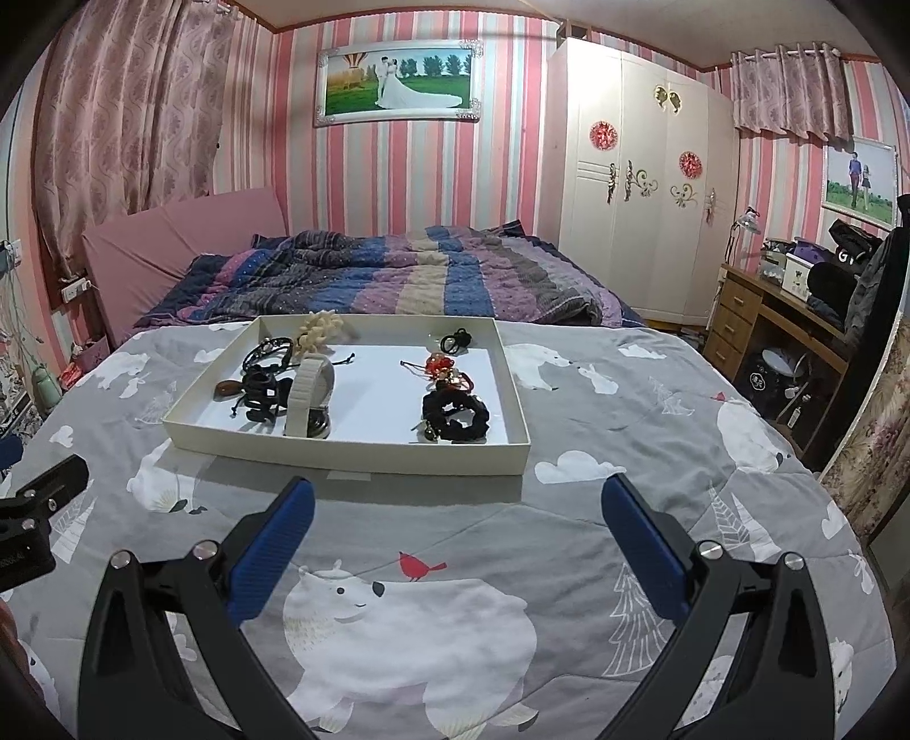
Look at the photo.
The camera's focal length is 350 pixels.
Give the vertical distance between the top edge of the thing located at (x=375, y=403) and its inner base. 3 centimetres
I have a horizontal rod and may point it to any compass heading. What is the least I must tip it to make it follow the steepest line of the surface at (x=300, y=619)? 0 degrees
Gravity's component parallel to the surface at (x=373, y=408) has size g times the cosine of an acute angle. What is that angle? 89 degrees
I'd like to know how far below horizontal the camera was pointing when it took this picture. 31 degrees
